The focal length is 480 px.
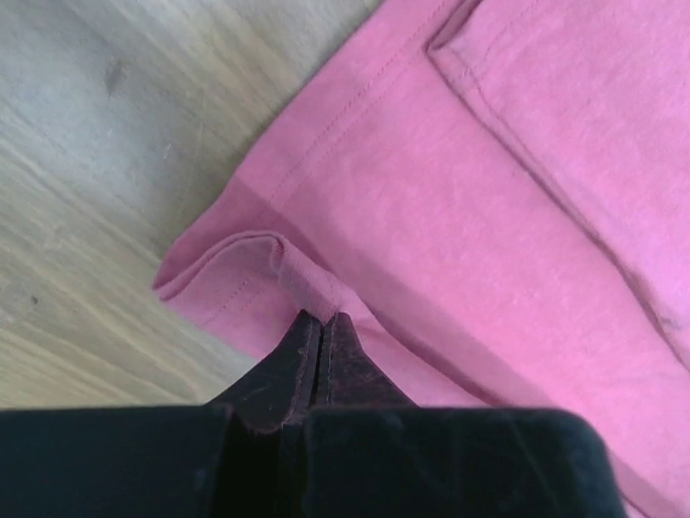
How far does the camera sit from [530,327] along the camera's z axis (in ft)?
0.737

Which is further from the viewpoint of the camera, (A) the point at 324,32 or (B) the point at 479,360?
(B) the point at 479,360

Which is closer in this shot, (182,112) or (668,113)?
(182,112)

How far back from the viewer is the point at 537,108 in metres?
0.178

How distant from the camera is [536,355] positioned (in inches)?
9.17

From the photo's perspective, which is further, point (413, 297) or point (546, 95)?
point (413, 297)

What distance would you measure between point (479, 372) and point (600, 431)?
0.340 ft

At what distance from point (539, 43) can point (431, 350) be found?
0.428ft

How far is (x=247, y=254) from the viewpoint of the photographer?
168 mm

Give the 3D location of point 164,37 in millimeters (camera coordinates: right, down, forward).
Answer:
(-56, -68, 146)

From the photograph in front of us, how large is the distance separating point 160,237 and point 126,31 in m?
0.067

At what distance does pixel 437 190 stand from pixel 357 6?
0.231ft

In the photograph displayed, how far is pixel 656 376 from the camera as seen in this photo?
263mm

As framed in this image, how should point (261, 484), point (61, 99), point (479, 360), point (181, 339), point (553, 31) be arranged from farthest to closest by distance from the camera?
point (479, 360)
point (181, 339)
point (553, 31)
point (61, 99)
point (261, 484)

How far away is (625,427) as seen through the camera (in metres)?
0.274

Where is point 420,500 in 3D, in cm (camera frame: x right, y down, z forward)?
(0.5, 1.6, 3.0)

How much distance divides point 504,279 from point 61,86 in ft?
0.593

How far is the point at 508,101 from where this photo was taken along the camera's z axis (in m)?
0.173

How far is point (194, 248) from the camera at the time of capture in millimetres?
170

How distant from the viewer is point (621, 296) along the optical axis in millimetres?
231

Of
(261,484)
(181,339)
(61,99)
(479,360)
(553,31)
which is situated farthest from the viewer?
(479,360)

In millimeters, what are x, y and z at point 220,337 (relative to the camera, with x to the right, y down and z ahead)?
(-47, 30, 180)

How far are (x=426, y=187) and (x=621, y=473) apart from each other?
24.1 centimetres
